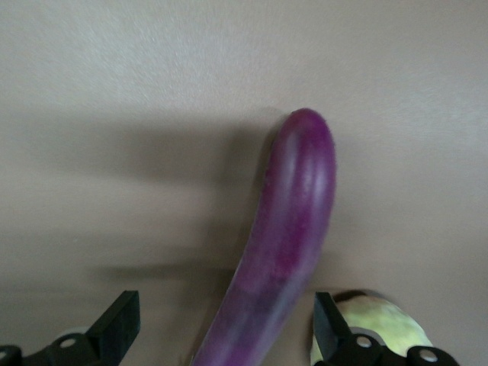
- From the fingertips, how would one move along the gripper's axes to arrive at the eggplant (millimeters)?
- Shift 30 millimeters to the right, 35 millimeters up and 16 millimeters back.
